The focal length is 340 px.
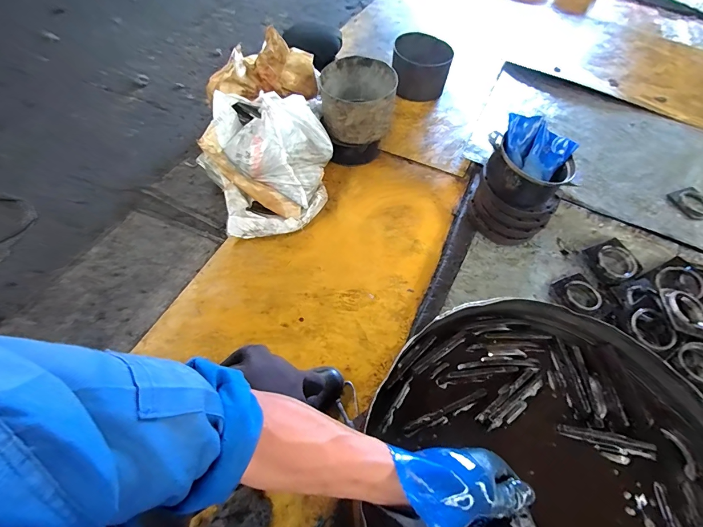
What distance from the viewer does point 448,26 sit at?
2.182 meters

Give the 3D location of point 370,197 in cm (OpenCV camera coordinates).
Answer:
(7.5, -25.8, 132.9)

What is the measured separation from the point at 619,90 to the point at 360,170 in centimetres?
156.5

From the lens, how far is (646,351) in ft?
1.991

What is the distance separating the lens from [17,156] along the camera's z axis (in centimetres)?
118.2

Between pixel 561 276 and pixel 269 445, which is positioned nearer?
pixel 269 445

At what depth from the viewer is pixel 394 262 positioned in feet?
3.840

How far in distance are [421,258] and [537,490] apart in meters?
0.755

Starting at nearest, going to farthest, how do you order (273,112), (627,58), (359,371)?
(359,371) < (273,112) < (627,58)

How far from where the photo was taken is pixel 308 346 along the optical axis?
3.259ft

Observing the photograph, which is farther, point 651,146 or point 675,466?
point 651,146

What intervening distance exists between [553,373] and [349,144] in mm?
1046

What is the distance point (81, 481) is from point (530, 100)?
2098 millimetres

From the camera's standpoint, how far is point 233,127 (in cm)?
115.3

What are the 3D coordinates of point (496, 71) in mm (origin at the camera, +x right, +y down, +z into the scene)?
(792, -1055, 1855)

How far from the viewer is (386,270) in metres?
1.149

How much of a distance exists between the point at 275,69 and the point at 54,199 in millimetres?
886

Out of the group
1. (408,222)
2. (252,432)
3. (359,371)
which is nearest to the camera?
(252,432)

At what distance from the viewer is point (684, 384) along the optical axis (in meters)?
0.566

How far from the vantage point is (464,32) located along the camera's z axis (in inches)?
84.55

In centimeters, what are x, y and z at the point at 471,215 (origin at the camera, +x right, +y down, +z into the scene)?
(42.7, -17.3, 121.4)

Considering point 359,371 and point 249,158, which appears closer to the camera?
point 359,371

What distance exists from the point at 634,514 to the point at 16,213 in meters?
1.731
